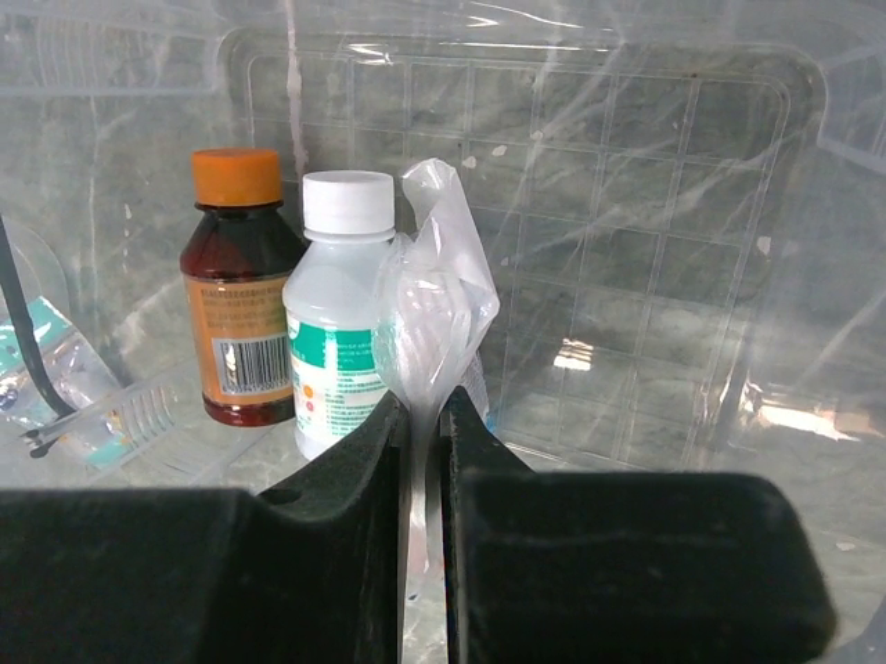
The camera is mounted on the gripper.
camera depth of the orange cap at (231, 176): 17 centimeters
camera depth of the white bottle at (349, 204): 16 centimeters
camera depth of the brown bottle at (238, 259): 18 centimeters
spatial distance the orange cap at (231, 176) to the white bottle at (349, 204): 4 centimeters
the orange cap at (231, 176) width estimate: 3 centimeters
